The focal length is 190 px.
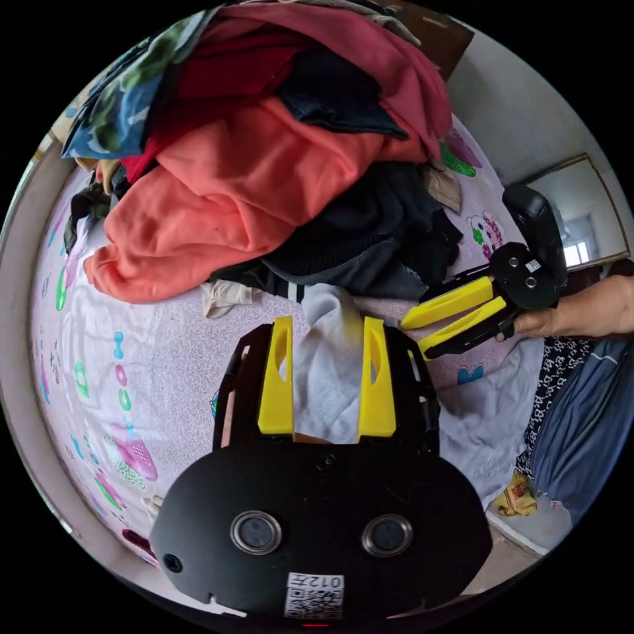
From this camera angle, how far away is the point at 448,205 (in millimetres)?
220

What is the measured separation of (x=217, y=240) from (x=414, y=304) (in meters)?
0.235

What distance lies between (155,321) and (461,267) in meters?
0.450

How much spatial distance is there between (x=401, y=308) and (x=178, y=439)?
0.356m

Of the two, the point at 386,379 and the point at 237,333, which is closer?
the point at 386,379

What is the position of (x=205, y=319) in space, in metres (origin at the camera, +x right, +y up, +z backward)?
(-0.137, 0.004, -0.200)

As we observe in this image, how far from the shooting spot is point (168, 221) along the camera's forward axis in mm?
137

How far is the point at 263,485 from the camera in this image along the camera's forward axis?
40 mm

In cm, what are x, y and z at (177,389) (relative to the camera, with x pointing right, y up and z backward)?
(-18.5, -8.8, -19.2)

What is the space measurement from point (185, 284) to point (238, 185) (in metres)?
0.131

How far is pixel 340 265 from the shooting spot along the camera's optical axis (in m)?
0.177

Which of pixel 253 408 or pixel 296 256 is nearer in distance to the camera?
pixel 253 408

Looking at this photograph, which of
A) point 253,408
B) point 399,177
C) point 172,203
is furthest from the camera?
point 399,177

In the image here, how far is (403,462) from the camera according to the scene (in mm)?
45

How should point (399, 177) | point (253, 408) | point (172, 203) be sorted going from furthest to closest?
point (399, 177) → point (172, 203) → point (253, 408)

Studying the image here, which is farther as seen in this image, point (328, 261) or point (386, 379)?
point (328, 261)

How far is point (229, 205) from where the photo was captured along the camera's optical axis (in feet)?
0.442

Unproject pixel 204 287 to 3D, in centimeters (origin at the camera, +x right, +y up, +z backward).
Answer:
(-13.7, 4.2, -19.5)

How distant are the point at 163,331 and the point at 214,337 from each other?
8.2cm

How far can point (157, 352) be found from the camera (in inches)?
7.53

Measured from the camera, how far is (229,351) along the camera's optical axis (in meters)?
0.201

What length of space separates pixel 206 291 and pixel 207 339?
2.23 inches

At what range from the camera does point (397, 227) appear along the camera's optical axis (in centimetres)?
17.9
